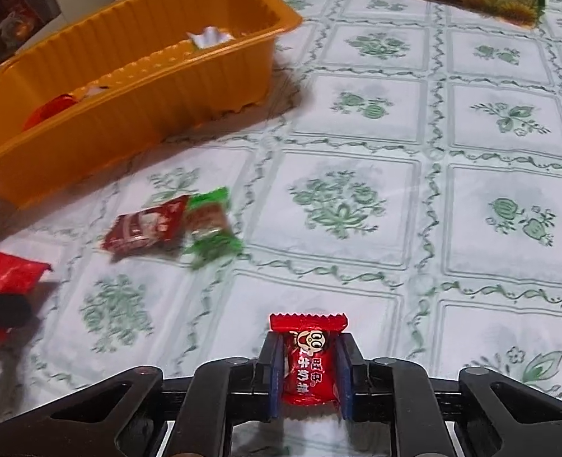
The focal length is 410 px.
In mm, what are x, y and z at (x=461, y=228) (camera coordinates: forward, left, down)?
(196, -90, 0)

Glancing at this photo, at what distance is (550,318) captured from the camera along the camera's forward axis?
157mm

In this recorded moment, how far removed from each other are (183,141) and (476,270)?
0.676ft

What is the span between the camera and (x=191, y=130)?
0.289 metres

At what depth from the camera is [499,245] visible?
7.31 inches

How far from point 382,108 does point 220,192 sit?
12.0 centimetres

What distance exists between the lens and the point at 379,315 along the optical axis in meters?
0.179

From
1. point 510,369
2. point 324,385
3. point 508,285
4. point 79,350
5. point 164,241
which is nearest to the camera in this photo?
point 324,385

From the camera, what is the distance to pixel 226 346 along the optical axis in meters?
0.184

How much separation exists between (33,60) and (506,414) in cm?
46.3

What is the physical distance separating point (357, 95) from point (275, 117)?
0.059 meters

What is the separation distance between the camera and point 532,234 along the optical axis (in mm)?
184

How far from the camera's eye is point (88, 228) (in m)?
0.252

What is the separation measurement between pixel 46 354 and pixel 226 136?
0.581 ft

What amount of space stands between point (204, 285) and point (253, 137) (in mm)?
108

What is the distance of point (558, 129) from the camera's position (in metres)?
0.224

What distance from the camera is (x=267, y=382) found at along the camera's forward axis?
0.303 ft

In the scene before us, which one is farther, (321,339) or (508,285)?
(508,285)

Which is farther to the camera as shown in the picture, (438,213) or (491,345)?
(438,213)

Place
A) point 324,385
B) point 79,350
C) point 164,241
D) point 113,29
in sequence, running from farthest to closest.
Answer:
point 113,29 > point 164,241 > point 79,350 > point 324,385

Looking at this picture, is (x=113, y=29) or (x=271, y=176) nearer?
(x=271, y=176)

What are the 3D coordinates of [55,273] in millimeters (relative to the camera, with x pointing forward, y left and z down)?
(236, 142, 27)

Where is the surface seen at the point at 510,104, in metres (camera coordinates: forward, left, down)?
(0.245, -0.154, -0.086)
